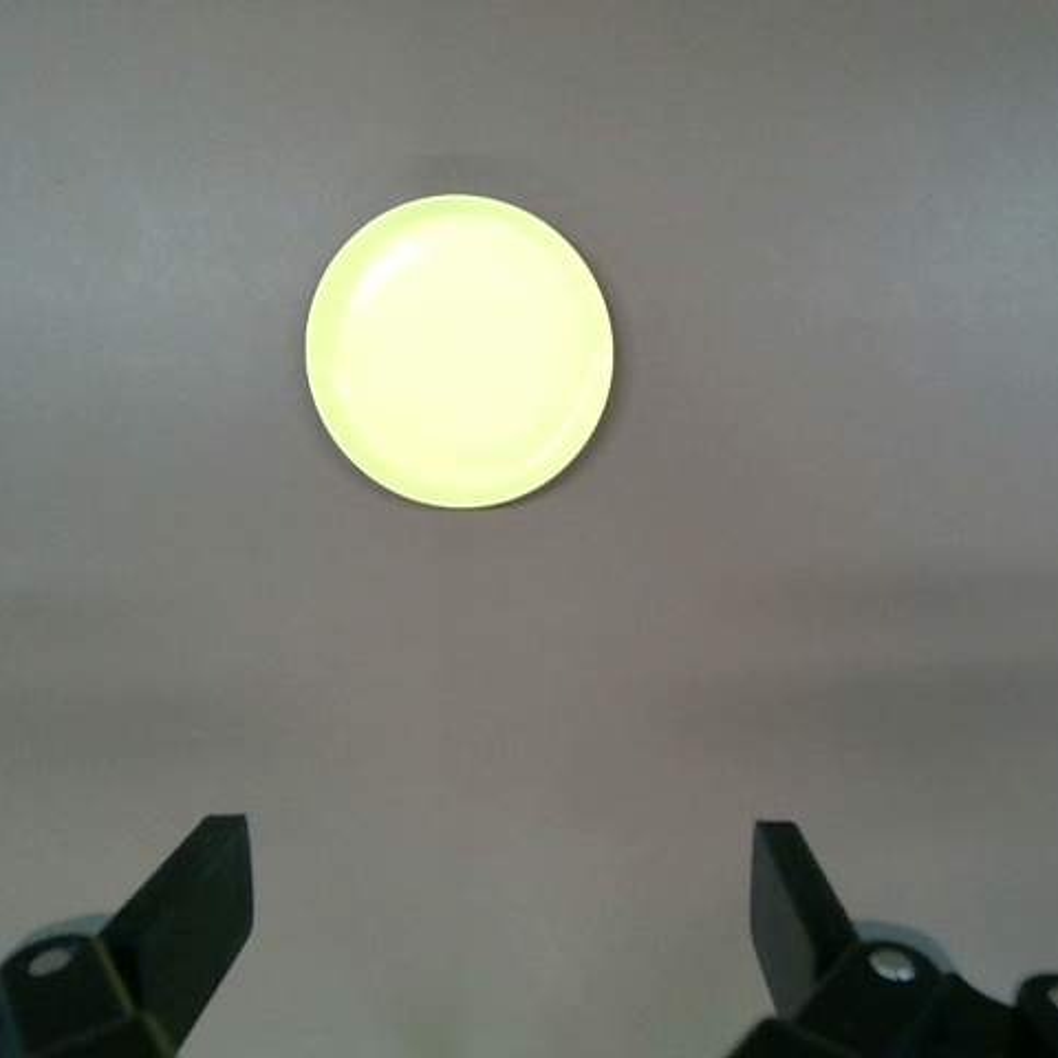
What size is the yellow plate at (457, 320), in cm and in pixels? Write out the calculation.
True size ≈ 18.5 cm
Edge pixels: (459, 195), (459, 505)
Size in pixels = 505 − 195 = 310 px
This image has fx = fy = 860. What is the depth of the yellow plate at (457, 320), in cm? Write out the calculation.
Distance from the camera = focal length × true size / size in pixels = 860 × 18.5 / 310 = 51.3 cm
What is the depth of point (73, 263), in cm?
52.1
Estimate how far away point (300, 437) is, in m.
0.538
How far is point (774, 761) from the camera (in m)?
0.571
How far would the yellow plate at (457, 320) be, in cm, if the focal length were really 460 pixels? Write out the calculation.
Distance from the camera = focal length × true size / size in pixels = 460 × 18.5 / 310 = 27.5 cm
